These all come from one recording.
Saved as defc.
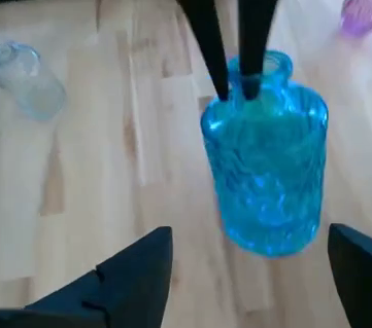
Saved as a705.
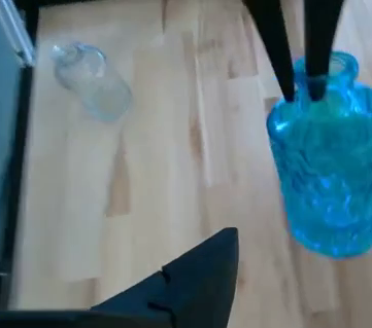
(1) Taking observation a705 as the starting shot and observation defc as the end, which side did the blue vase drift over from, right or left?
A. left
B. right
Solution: B. right
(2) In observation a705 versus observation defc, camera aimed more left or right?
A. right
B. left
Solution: B. left
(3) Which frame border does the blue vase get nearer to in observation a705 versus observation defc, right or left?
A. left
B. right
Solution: B. right
